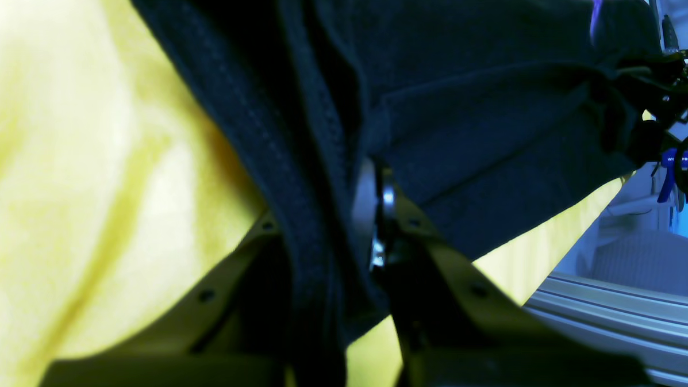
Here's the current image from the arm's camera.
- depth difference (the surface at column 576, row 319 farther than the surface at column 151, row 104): 21 cm.
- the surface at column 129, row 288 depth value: 10 cm.
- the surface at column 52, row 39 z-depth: 9 cm.
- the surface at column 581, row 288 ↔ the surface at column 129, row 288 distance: 40 cm.
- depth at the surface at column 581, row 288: 33 cm.
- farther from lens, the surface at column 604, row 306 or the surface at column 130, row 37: The surface at column 604, row 306.
